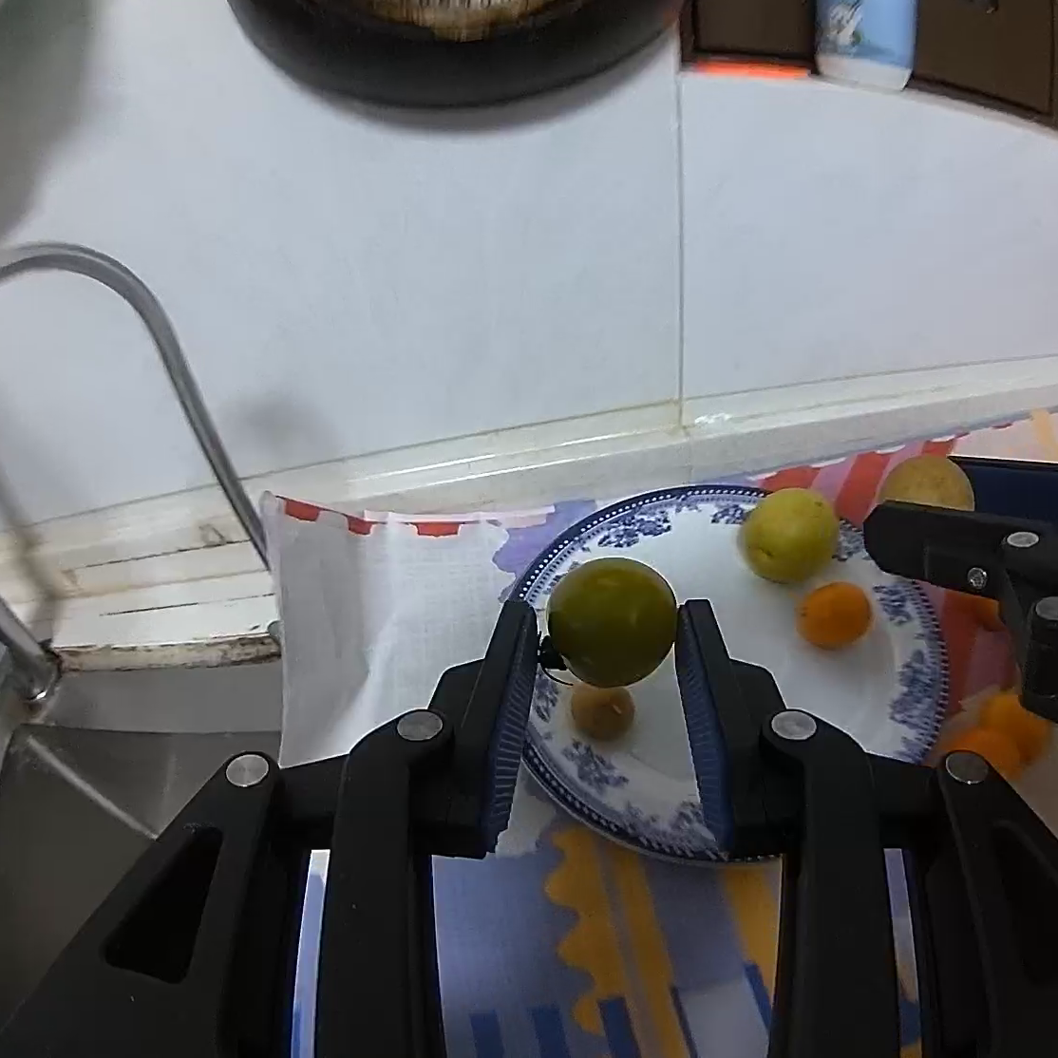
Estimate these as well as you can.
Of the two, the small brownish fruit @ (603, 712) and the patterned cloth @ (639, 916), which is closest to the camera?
The patterned cloth.
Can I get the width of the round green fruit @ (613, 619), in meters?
It's about 0.027 meters across.
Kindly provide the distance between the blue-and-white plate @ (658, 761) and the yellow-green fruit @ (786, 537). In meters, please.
Approximately 0.123 meters.
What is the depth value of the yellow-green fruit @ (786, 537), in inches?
10.8 inches from the camera.
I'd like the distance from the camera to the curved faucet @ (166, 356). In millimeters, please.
The depth is 164 millimeters.
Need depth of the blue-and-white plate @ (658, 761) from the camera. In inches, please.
That's 8.8 inches.
